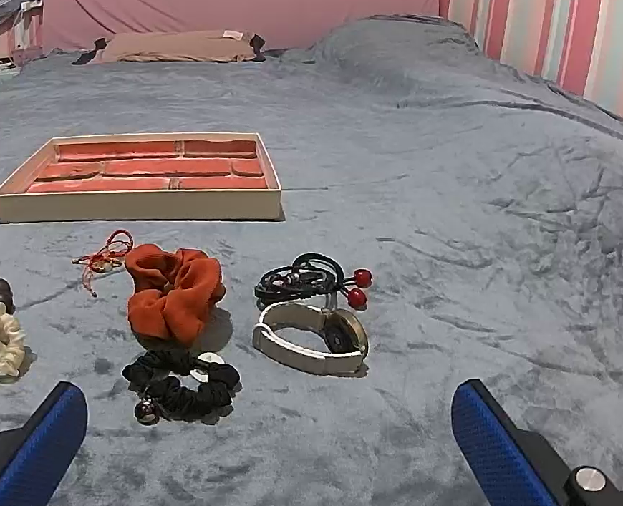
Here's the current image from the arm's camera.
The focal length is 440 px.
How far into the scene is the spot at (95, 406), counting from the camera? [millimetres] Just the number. 241
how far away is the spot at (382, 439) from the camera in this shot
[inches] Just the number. 10.2
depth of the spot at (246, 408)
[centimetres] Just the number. 26.6
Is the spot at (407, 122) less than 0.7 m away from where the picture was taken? No.
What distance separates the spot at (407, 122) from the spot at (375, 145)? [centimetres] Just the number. 16.8
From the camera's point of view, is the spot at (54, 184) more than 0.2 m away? Yes.
